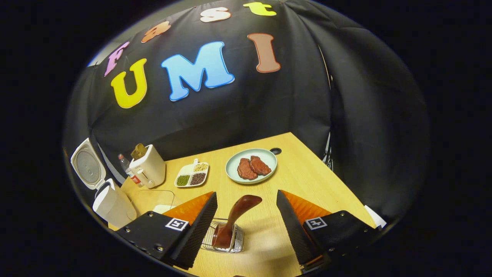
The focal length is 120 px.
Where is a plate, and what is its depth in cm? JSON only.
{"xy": [267, 156], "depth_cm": 46.0}
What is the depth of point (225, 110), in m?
0.589
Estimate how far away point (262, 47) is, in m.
0.457
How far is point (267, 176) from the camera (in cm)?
36.7
